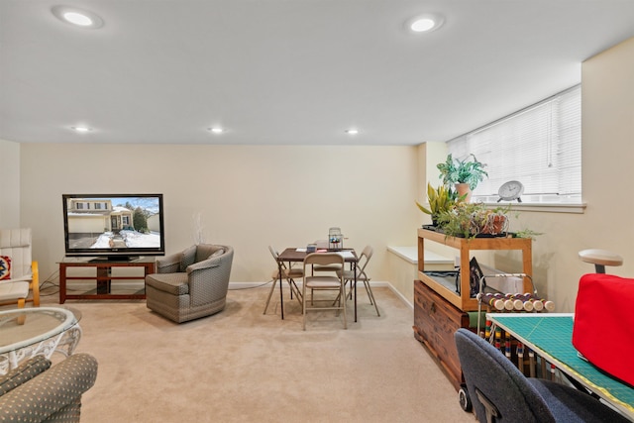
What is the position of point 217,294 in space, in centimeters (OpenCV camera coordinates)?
(-118, 98, 369)

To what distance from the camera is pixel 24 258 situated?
13.1 feet

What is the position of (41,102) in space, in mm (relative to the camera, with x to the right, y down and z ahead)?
(-2466, -974, 2785)

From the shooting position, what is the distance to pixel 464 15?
1.48 metres

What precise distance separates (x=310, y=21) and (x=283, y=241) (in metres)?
3.68

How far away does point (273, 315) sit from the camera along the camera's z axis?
3.69 meters

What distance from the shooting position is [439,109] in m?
2.98

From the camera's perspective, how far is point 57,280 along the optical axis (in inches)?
189

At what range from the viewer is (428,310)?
2689 mm

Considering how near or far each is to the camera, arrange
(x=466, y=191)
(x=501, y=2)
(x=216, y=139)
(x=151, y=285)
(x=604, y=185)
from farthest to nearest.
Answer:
(x=216, y=139) > (x=151, y=285) > (x=466, y=191) > (x=604, y=185) > (x=501, y=2)

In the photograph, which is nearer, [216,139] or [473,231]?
[473,231]

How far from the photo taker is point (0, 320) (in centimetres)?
247

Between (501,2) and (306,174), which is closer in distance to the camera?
(501,2)

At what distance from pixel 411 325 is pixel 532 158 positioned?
2.04 meters

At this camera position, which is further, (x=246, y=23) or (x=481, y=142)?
(x=481, y=142)

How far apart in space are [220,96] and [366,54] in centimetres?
134

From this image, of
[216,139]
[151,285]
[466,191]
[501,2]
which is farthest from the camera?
[216,139]

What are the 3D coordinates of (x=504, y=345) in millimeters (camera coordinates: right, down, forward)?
(1074, 765, 1782)

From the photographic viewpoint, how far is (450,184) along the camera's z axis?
3186 millimetres

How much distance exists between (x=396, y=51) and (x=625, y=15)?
1058 mm

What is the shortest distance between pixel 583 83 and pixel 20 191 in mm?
6799

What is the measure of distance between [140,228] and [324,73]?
3.65m

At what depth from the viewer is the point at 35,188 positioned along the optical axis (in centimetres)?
473
